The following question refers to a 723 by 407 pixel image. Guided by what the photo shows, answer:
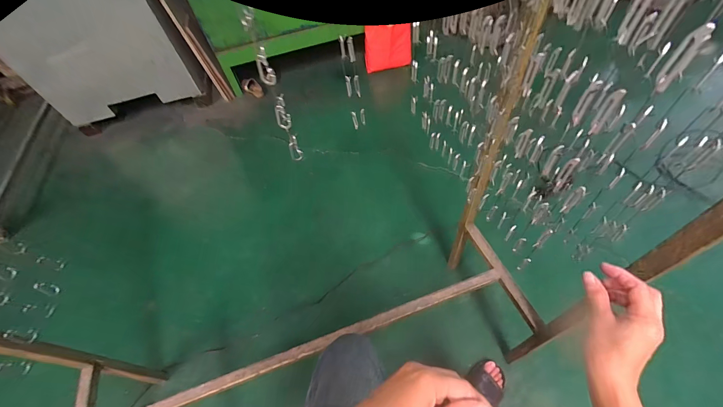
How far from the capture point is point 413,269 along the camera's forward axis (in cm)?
127.5

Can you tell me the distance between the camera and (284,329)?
109.5 centimetres

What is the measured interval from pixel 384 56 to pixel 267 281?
1.54 meters

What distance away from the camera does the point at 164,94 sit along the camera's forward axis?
6.521 ft

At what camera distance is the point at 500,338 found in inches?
41.25

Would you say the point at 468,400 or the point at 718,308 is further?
the point at 718,308

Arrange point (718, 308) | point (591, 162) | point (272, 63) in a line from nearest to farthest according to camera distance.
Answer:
point (591, 162) → point (718, 308) → point (272, 63)

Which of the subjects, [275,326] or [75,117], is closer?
[275,326]

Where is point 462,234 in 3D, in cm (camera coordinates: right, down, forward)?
(33.6, 10.4, 102.1)

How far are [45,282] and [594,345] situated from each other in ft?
2.35

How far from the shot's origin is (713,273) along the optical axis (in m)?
1.12

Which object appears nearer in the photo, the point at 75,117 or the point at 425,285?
the point at 425,285

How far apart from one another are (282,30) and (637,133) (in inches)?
85.83

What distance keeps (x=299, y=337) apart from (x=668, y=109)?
43.16 inches

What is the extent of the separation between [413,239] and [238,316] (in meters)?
0.76

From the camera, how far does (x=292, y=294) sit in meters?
1.14

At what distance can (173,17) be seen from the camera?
1699mm

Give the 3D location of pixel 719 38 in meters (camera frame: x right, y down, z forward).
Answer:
(0.250, -0.115, 0.215)

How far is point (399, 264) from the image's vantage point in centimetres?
127.9

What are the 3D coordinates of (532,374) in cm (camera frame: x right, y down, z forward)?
(55.7, 55.6, 100.0)

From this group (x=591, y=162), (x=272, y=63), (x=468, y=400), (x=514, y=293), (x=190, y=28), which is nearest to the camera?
(x=468, y=400)

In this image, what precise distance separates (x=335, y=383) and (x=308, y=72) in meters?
2.18

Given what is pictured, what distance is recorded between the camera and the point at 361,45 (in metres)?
2.09
